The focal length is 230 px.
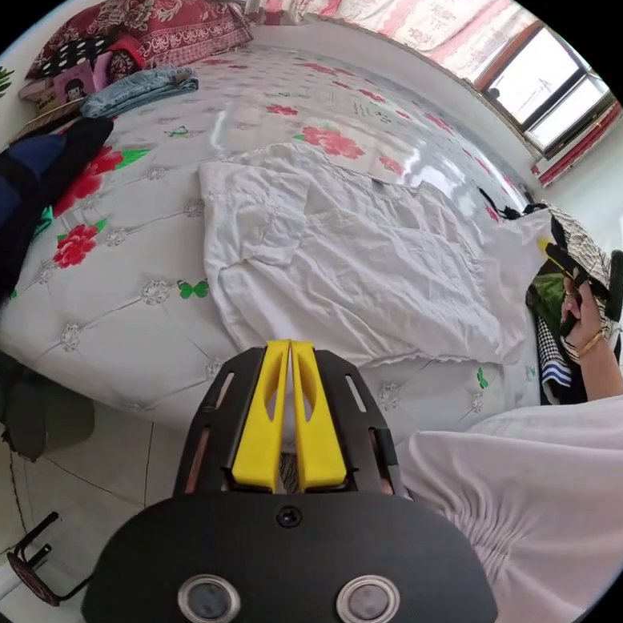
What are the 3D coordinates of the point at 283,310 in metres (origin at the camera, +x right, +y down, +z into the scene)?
(-0.037, -0.002, 0.291)

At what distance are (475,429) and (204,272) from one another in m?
0.527

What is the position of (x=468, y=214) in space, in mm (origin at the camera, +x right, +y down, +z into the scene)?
(537, -346, 641)

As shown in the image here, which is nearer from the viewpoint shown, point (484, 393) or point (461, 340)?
point (461, 340)

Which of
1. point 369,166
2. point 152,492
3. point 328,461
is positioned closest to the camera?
point 328,461

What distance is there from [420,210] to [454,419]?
17.93 inches

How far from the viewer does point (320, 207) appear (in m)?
0.384

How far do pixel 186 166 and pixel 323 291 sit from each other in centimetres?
37.5

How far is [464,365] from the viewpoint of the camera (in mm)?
375

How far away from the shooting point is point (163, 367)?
229 mm

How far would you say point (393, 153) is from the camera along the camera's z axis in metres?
0.619

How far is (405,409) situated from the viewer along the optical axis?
11.88 inches

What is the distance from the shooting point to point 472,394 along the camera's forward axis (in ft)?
1.179

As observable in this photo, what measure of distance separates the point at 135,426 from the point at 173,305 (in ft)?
3.613

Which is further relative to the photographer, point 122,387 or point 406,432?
point 406,432

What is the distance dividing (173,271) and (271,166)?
10.96 inches

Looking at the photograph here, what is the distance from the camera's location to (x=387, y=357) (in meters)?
0.290

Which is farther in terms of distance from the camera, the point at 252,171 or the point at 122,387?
the point at 252,171

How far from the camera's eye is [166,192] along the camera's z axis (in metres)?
0.325

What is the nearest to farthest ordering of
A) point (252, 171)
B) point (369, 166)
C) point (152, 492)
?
1. point (252, 171)
2. point (369, 166)
3. point (152, 492)

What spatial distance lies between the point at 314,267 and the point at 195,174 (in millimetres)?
303

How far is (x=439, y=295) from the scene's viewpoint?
1.044 feet

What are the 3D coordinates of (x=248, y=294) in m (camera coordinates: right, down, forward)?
(-0.079, -0.023, 0.281)
